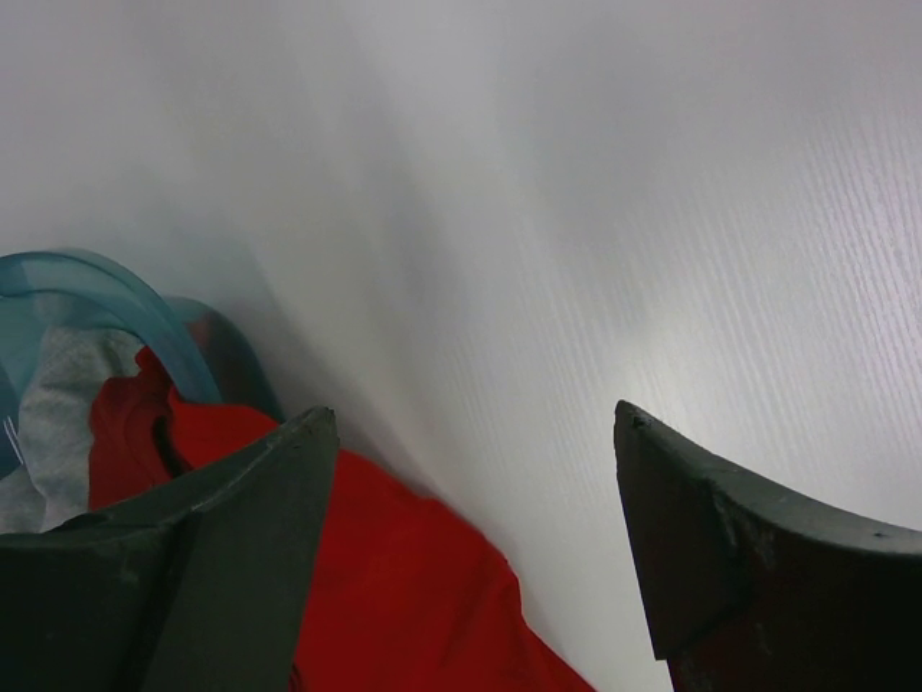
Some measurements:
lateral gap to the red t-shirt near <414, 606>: Left 1.0 inches.
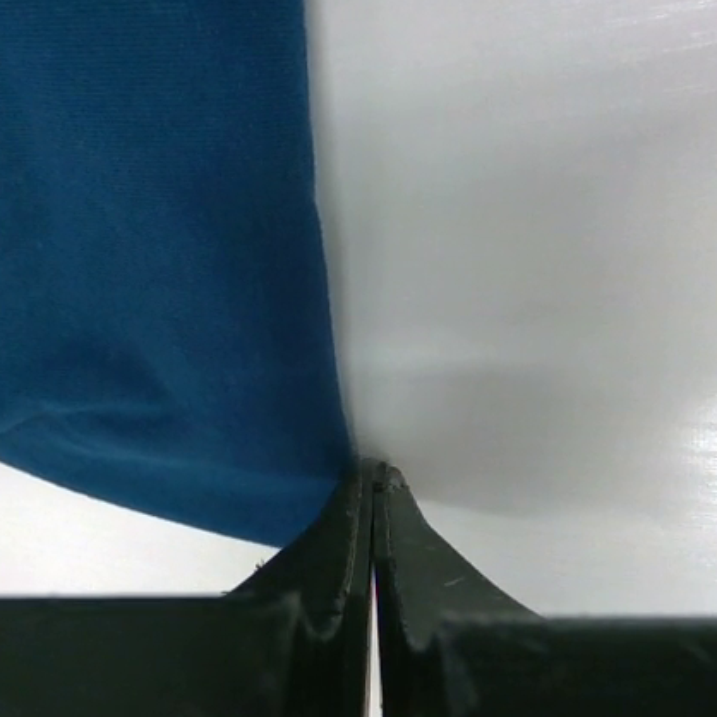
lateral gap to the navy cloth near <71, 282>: Left 2.6 inches.
